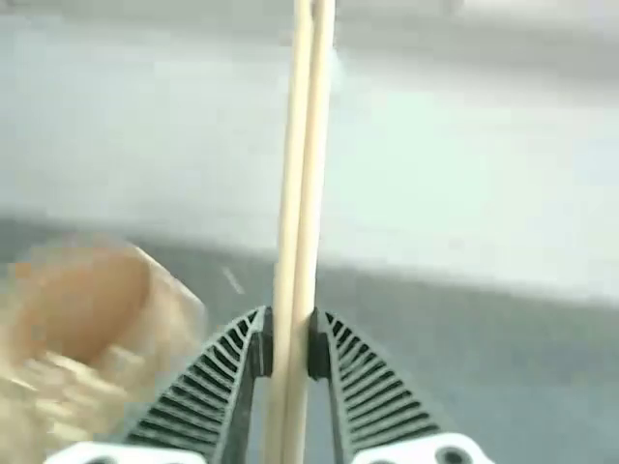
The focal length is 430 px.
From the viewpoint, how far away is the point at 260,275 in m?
0.49

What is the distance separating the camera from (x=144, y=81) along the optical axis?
413 mm

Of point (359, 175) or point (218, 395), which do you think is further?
point (359, 175)

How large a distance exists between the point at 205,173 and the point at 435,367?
29.9 cm

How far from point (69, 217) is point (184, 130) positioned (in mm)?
202

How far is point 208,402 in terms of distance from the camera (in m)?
0.09

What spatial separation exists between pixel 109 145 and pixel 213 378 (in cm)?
42.4

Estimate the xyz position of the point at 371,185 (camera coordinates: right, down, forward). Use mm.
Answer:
(52, -49, 450)

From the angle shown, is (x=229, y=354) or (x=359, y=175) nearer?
(x=229, y=354)

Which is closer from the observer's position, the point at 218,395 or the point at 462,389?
the point at 218,395

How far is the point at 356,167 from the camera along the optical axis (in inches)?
17.49

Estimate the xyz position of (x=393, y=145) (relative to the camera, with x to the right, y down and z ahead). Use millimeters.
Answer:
(71, -86, 432)

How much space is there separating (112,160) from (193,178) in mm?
87

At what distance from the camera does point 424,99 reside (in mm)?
412

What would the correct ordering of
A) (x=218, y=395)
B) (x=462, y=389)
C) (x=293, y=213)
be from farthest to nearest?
(x=462, y=389)
(x=293, y=213)
(x=218, y=395)

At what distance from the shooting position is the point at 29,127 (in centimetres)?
45.2

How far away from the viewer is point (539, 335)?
16.83 inches

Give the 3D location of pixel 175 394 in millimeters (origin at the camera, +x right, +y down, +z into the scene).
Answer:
(-30, 34, 91)

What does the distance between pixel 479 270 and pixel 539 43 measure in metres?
0.23

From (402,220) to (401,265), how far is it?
0.186 feet

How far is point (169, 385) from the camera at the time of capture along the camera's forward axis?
9.2cm

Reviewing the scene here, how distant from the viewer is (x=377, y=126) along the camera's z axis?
425 millimetres

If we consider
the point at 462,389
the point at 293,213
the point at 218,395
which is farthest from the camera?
the point at 462,389
